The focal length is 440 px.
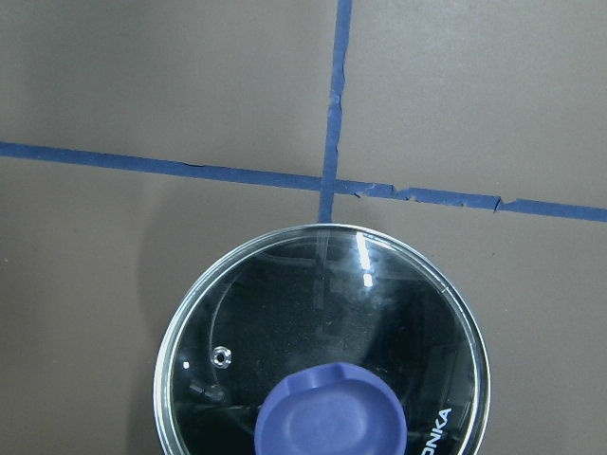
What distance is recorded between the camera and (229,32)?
308 mm

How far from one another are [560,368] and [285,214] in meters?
0.229

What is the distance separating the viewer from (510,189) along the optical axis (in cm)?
31.5

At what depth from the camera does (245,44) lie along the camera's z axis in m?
0.308

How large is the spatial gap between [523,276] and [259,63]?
0.794ft

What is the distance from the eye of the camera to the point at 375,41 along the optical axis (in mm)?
310

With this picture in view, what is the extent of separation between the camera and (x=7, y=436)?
1.019 ft

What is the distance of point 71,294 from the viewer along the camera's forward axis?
0.310m

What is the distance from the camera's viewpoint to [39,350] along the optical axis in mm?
310

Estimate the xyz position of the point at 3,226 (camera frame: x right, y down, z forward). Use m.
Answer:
(-0.210, -0.002, 0.307)

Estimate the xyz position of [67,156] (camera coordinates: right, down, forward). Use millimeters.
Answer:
(-165, -51, 307)

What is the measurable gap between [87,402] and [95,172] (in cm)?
16.3

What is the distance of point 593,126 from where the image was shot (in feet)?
1.036

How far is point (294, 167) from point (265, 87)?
0.059 m

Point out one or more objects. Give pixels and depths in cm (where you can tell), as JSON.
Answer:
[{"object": "knob", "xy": [326, 416]}, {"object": "tape", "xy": [333, 172], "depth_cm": 31.2}]

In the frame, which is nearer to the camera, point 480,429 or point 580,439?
point 480,429
